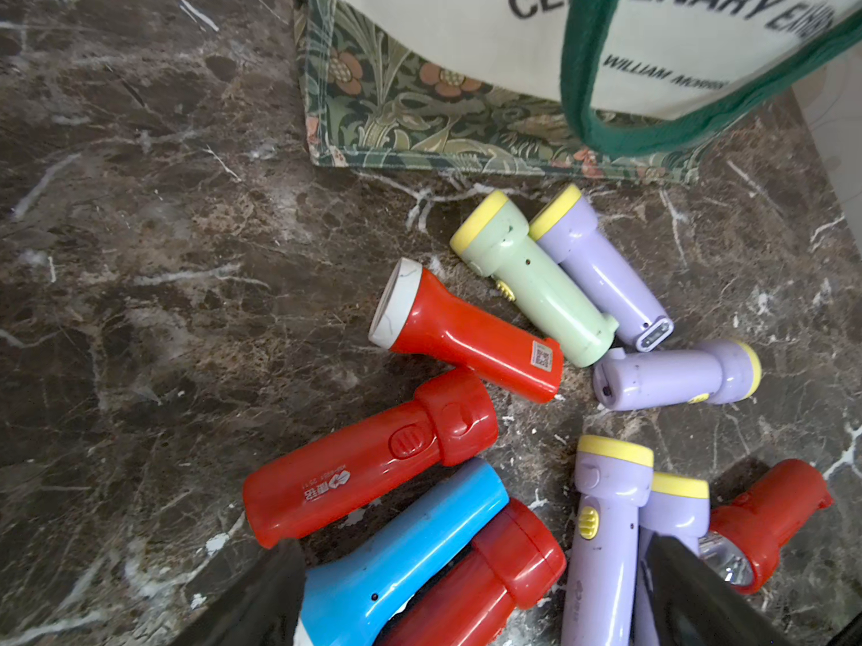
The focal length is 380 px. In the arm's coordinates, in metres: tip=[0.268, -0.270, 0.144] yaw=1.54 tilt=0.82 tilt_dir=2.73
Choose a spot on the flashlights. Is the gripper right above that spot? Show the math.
Flashlights: pixel (369, 469)
Where the gripper would land: (386, 505)
Gap right in the image ≈ -0.016 m
Gap up in the image ≈ 0.019 m
Image right, in the arm's axes = (cos(yaw), sin(yaw)) = (cos(1.54), sin(1.54)) = (0.031, 1.000)
Image up, in the arm's axes = (-sin(yaw), cos(yaw)) = (-1.000, 0.031)
Move = gap right · image right + gap up · image up = -0.016 · (0.031, 1.000) + 0.019 · (-1.000, 0.031) = (-0.019, -0.015) m
New position = tip + move = (0.268, -0.270) + (-0.019, -0.015) = (0.249, -0.285) m
Distance to move = √((-0.019)² + (-0.015)²) = 0.024 m
Lined up (within 0.02 m)? 0.024 ≥ 0.02, so no
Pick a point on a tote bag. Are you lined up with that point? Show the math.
Tote bag: pixel (465, 47)
Where the gripper would land: (386, 505)
Gap right in the image ≈ 0.006 m
Gap up in the image ≈ 0.186 m
Image right, in the arm's axes = (cos(yaw), sin(yaw)) = (cos(1.54), sin(1.54)) = (0.031, 1.000)
Image up, in the arm's axes = (-sin(yaw), cos(yaw)) = (-1.000, 0.031)
Move = gap right · image right + gap up · image up = 0.006 · (0.031, 1.000) + 0.186 · (-1.000, 0.031) = (-0.186, 0.012) m
New position = tip + move = (0.268, -0.270) + (-0.186, 0.012) = (0.082, -0.258) m
Distance to move = √((-0.186)² + 0.012²) = 0.186 m
Lined up (within 0.02 m)? 0.186 ≥ 0.02, so no
